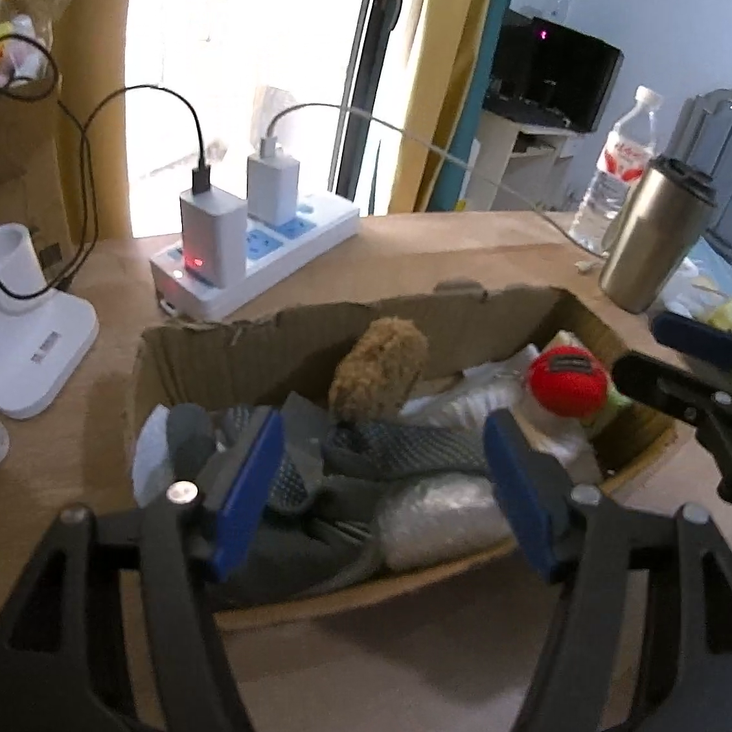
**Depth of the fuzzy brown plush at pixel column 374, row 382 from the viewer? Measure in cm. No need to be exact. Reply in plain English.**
The fuzzy brown plush at pixel column 374, row 382 has a depth from the camera of 16 cm.

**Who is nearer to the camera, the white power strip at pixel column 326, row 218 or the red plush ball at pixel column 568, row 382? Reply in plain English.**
In the comparison between the white power strip at pixel column 326, row 218 and the red plush ball at pixel column 568, row 382, the closer to the camera is the red plush ball.

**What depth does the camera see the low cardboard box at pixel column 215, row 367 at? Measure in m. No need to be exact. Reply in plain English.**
The estimated depth of the low cardboard box at pixel column 215, row 367 from the camera is 0.18 m.

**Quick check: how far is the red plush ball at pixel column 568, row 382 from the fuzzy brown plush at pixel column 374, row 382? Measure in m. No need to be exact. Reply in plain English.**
The real-world distance between the red plush ball at pixel column 568, row 382 and the fuzzy brown plush at pixel column 374, row 382 is approximately 0.10 m.

